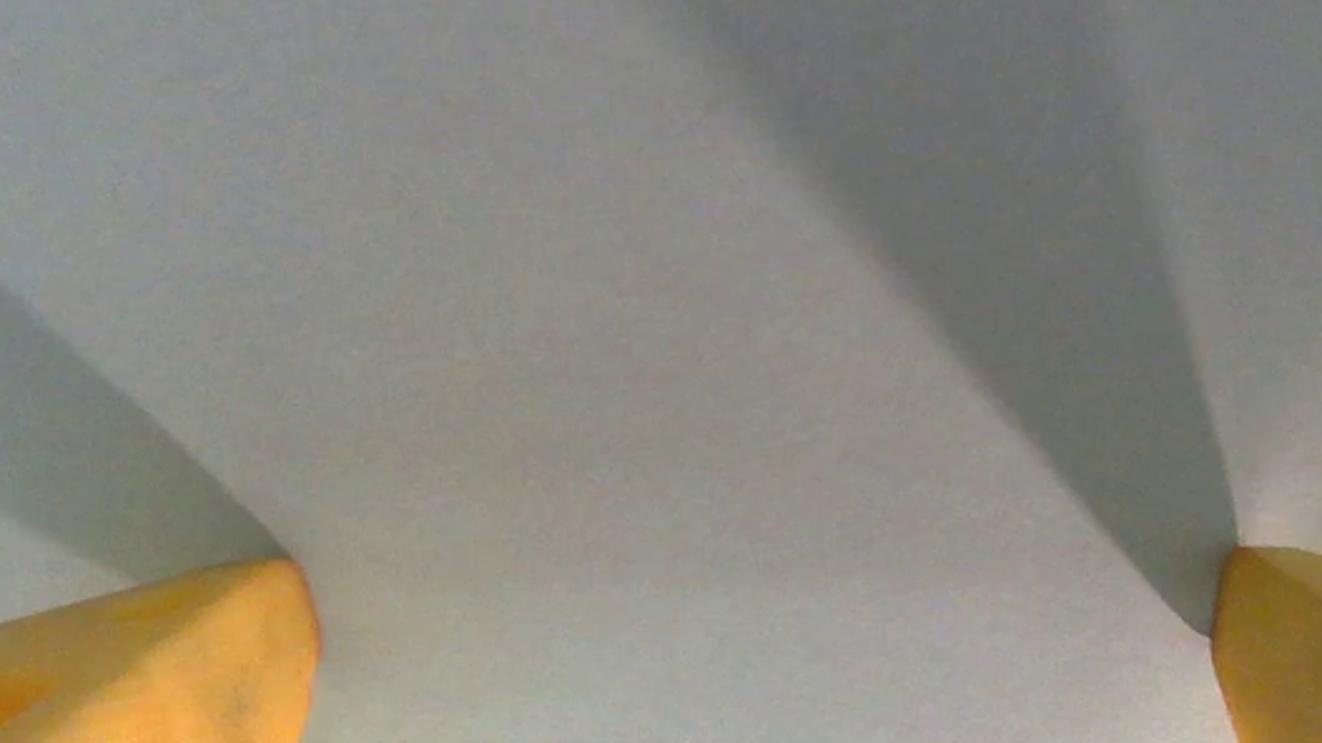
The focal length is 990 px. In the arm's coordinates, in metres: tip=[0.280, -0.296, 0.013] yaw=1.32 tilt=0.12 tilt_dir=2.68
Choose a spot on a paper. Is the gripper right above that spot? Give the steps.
Paper: at (681, 212)
Where the gripper would land: (756, 607)
Error right in the picture: about -0.005 m
Error up in the picture: about 0.040 m
Picture right, in the arm's axes = (cos(yaw), sin(yaw)) = (cos(1.32), sin(1.32)) = (0.248, 0.969)
Picture up, in the arm's axes = (-sin(yaw), cos(yaw)) = (-0.969, 0.248)
Move = error right * picture right + error up * picture up = -0.005 * (0.248, 0.969) + 0.040 * (-0.969, 0.248) = (-0.040, 0.005) m
Target = tip + move = (0.280, -0.296) + (-0.040, 0.005) = (0.240, -0.291) m
Length of the move = sqrt((-0.040)^2 + 0.005^2) = 0.040 m
Lined up (within 0.02 m)? 0.040 >= 0.02, so no
